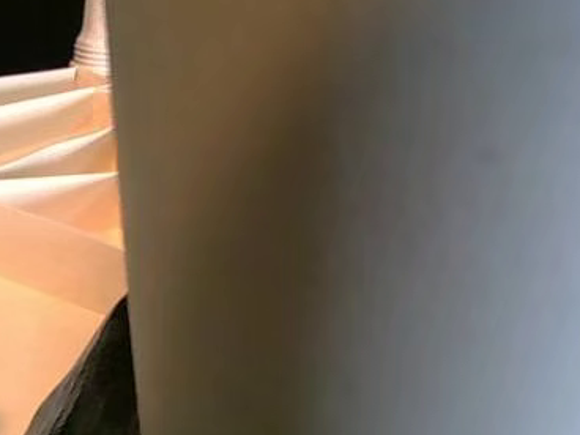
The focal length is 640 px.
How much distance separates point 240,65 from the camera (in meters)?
0.05

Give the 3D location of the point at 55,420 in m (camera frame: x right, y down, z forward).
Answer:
(-0.024, 0.021, 0.064)

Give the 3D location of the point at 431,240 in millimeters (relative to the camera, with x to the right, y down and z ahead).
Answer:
(11, 2, 50)

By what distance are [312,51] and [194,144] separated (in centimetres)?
1.2

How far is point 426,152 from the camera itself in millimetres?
48

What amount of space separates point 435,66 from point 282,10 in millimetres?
12

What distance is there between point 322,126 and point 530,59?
16mm

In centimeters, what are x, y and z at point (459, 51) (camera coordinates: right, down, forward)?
(1.2, -1.2, 4.5)

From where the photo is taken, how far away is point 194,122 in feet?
0.16

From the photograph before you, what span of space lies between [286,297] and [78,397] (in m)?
0.03

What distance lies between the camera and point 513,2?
4.4 cm

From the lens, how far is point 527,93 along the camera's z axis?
4.6 cm

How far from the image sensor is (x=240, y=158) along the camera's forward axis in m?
0.05

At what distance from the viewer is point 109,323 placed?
0.246 feet

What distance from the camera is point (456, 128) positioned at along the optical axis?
0.154ft

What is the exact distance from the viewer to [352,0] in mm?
44
